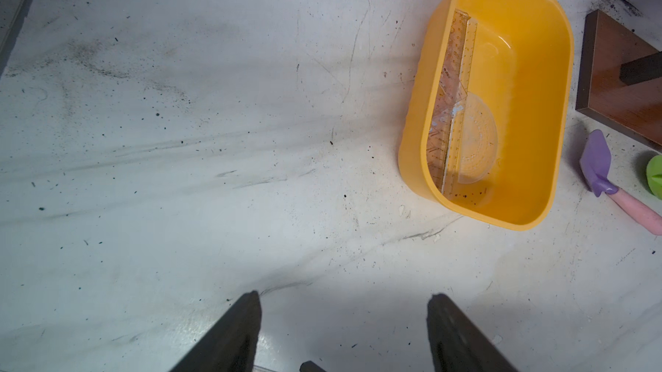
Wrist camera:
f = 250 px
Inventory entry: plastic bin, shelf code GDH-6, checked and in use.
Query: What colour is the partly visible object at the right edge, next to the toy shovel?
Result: Bright green.
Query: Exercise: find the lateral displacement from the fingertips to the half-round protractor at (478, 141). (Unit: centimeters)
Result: 16 right
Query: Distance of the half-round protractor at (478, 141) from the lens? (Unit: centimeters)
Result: 31
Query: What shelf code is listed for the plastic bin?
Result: The plastic bin's shelf code is GDH-6.
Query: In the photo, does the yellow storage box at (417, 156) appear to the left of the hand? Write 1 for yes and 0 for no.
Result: 0
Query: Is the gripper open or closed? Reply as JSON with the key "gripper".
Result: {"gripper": "open"}
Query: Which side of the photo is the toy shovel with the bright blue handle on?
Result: Right side, but its handle is pink.
